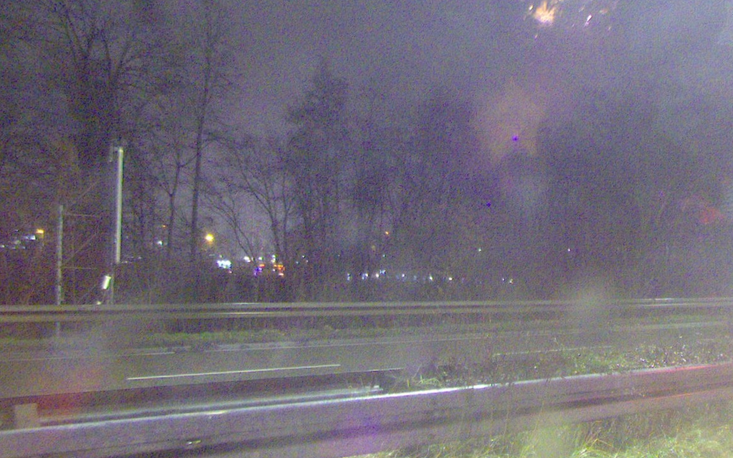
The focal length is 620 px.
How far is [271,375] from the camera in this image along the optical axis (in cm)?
826

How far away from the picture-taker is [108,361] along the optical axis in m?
12.6

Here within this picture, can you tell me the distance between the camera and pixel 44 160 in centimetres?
1589

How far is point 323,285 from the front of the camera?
18.3 meters

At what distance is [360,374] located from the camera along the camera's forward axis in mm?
8381

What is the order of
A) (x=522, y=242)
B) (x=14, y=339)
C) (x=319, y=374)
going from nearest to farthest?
(x=319, y=374) → (x=14, y=339) → (x=522, y=242)

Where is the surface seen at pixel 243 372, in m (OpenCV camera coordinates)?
(-1.62, 1.86, 8.63)

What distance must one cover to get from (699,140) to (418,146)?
59.0ft

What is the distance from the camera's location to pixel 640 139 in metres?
23.8

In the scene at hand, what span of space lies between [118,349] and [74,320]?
217 cm

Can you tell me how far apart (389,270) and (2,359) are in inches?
447

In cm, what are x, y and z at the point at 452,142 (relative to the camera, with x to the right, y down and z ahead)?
(597, -571, 4283)

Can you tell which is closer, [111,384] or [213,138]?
[111,384]

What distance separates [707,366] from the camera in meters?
4.33

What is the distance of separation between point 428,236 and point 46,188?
13232 mm

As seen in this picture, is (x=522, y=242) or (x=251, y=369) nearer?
(x=251, y=369)

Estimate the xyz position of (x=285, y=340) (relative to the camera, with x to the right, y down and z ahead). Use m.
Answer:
(-1.66, 2.28, 13.42)

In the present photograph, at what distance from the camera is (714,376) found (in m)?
4.41

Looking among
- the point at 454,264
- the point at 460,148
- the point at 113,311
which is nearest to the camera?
the point at 113,311

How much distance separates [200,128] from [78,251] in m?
31.1

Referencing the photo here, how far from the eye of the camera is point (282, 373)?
860 centimetres

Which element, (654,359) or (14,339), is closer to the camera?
(654,359)

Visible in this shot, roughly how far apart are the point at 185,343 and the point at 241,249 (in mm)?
5119
